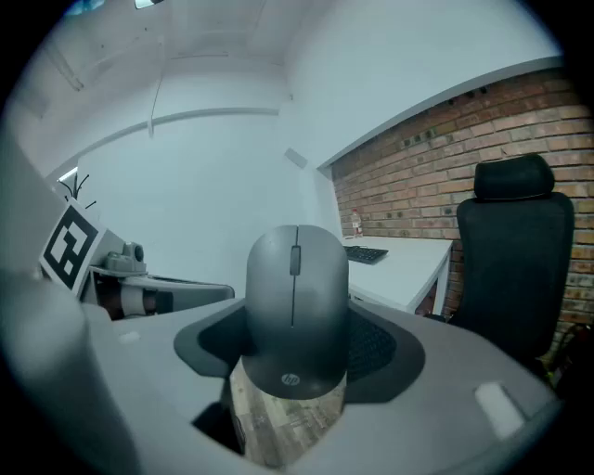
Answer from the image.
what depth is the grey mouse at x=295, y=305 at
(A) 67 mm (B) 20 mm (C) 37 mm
A
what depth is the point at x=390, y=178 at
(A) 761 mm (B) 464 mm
A
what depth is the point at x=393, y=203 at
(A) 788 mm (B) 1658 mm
A
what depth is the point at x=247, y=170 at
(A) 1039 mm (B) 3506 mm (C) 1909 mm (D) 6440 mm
A
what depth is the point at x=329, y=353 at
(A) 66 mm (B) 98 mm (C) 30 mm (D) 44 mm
A
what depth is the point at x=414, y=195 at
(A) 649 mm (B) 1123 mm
A
